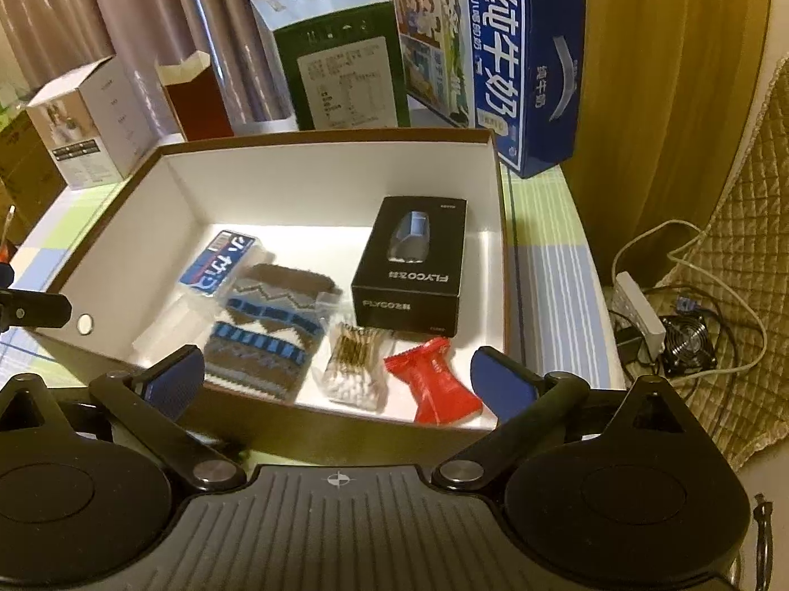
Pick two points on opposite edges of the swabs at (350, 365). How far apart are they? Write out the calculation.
Real span ≈ 4.2 cm
Edges: (328, 360), (386, 373)
Span in pixels = sqrt((386 - 328)^2 + (373 - 360)^2) = 59 px
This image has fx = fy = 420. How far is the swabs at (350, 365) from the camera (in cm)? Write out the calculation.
Depth = focal length * real span / span in pixels = 420 * 4.2 / 59 = 29.9 cm
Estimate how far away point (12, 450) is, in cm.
4.5
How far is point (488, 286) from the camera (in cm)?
32.9
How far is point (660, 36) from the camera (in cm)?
38.9
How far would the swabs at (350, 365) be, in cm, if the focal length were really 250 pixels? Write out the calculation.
Depth = focal length * real span / span in pixels = 250 * 4.2 / 59 = 17.8 cm
